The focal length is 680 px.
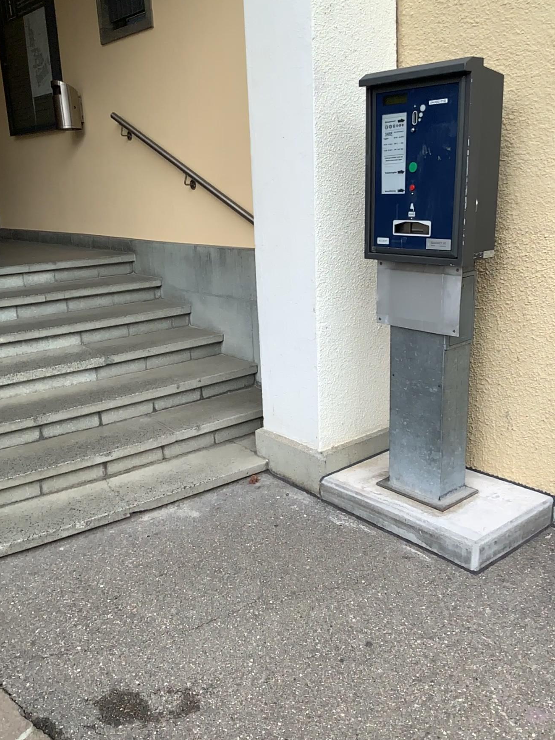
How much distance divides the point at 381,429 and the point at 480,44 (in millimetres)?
1679

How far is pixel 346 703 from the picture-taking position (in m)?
1.92

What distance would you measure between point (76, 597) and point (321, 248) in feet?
5.51

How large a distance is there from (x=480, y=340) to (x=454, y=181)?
0.81 meters

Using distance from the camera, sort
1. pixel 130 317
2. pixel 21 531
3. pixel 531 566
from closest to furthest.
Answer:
pixel 531 566, pixel 21 531, pixel 130 317

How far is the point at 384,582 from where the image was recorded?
8.12ft

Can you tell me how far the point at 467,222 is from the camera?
8.09 ft

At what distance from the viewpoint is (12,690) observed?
78.9 inches

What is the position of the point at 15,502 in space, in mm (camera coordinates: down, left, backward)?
(572, 1130, -2909)

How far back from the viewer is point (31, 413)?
339cm

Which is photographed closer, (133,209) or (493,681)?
(493,681)

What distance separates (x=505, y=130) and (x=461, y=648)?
1.89 m

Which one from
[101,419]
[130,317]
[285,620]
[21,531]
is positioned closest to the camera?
[285,620]

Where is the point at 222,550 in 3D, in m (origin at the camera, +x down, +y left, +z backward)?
(0.72, 0.22, -2.71)

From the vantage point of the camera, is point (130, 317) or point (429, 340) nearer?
point (429, 340)

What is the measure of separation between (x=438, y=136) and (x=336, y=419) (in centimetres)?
130

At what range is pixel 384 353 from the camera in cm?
314

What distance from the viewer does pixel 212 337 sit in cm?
422

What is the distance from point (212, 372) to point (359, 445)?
117 cm

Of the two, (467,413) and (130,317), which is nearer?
(467,413)

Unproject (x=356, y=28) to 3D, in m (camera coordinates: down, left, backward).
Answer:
(-1.35, -0.31, -2.68)

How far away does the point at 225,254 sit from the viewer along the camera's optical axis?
13.4 ft

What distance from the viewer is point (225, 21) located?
3.70 m
